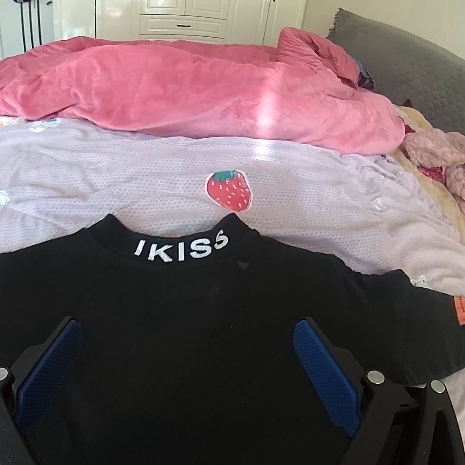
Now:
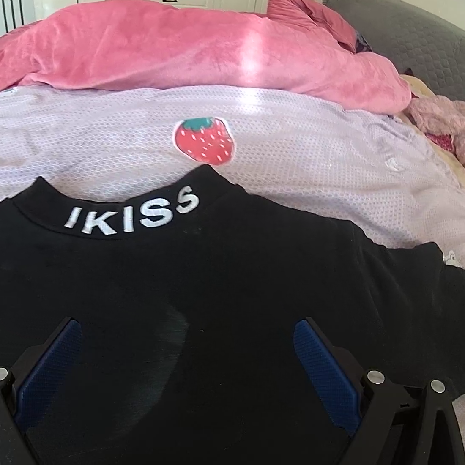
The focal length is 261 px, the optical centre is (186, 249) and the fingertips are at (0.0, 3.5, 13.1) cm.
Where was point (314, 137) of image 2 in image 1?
[312, 186]
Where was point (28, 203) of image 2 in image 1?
[102, 234]
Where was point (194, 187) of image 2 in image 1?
[225, 230]
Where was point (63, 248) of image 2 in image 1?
[132, 269]
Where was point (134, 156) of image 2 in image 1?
[177, 201]
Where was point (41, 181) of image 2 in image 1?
[111, 217]
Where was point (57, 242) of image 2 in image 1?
[127, 265]
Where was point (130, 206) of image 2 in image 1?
[182, 242]
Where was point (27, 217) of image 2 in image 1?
[103, 244]
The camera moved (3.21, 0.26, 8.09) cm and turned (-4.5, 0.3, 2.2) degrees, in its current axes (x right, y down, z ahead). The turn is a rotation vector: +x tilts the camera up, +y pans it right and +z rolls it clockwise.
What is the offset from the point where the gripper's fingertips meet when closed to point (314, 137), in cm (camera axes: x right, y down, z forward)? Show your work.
Match in image 1: (312, 186)
Lens distortion: too large to triangulate
Estimated depth ≈ 25.6 cm
Right of the camera ≈ 14.9 cm
Down from the camera ≈ -13.1 cm
From the fingertips = (right, down, depth) - fingertips = (14.9, -13.1, 25.6) - (0.0, 3.5, 13.1) = (14.9, -16.6, 12.5) cm
If I closed now, would that point be between the fingertips? no
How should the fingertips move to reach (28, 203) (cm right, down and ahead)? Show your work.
Match in image 1: (102, 234)
Lens distortion: too large to triangulate
Estimated depth ≈ 16.3 cm
Right of the camera ≈ -11.6 cm
Down from the camera ≈ -3.4 cm
From the fingertips = (right, down, depth) - fingertips = (-11.6, -3.4, 16.3) - (0.0, 3.5, 13.1) = (-11.6, -6.9, 3.2) cm
If I closed now, would that point be between the fingertips? no
